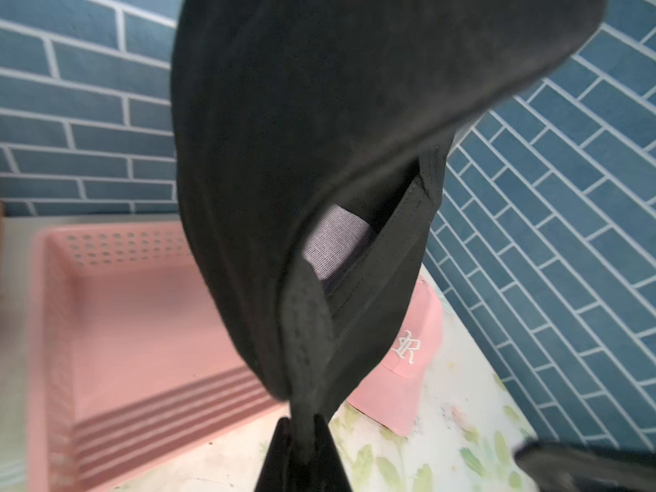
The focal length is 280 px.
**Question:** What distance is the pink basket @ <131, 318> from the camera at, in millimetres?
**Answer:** 329 mm

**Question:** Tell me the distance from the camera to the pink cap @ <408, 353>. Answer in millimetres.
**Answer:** 421 mm

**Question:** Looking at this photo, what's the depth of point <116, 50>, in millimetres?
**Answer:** 286 mm

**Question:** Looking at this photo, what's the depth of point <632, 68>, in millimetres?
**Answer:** 495 mm

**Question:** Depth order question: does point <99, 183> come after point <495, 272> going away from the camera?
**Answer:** no

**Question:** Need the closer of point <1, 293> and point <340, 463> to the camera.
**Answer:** point <340, 463>

